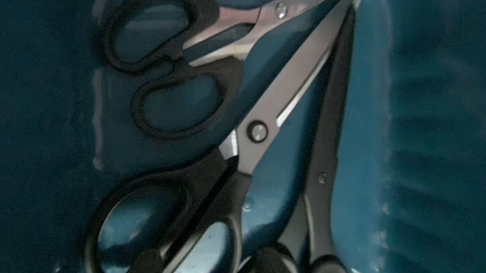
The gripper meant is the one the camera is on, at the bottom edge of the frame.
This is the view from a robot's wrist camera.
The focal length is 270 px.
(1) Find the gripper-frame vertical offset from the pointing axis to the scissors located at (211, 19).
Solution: up by 7 cm
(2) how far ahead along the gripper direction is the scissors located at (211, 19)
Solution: 6 cm
